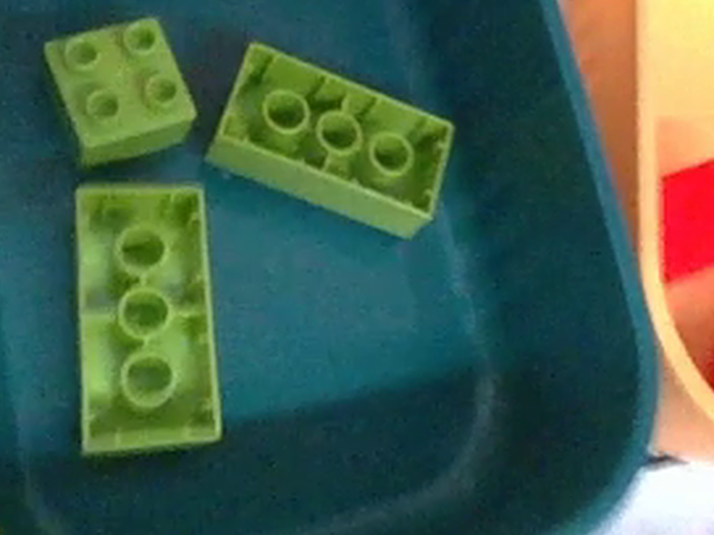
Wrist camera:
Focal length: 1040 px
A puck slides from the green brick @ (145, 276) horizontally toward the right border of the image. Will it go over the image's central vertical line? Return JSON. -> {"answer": "yes"}
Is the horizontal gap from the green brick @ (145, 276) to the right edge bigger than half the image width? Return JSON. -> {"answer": "yes"}
